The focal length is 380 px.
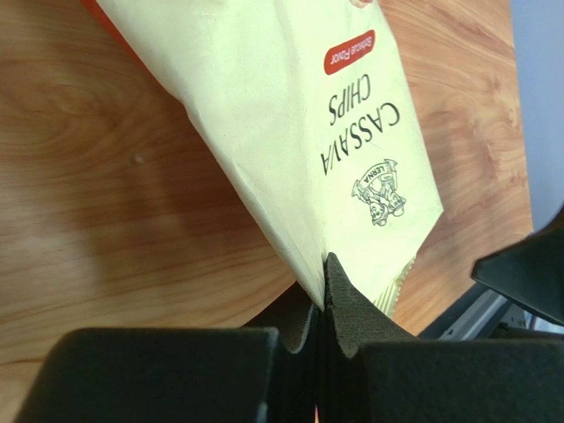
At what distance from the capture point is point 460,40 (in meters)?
0.360

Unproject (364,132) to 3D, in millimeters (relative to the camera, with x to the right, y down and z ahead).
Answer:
(36, -35, 164)

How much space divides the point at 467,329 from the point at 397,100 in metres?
0.246

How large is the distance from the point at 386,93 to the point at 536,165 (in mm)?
502

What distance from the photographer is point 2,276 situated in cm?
11.7

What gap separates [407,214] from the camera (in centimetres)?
17.3

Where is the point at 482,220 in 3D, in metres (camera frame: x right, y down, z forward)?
(0.210, 0.009, 0.377)

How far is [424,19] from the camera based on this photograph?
1.006ft

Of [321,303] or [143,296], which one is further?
[143,296]

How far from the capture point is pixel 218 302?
162 millimetres

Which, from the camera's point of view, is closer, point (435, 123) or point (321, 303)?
point (321, 303)

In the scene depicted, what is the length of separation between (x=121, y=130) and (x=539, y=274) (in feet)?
0.777

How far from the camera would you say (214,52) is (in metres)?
0.108

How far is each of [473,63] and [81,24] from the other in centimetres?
37.5

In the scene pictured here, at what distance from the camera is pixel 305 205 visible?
0.123 meters

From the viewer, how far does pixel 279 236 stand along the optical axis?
0.106 metres

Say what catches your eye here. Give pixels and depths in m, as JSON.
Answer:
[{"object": "cream bag", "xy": [297, 115], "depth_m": 0.129}]
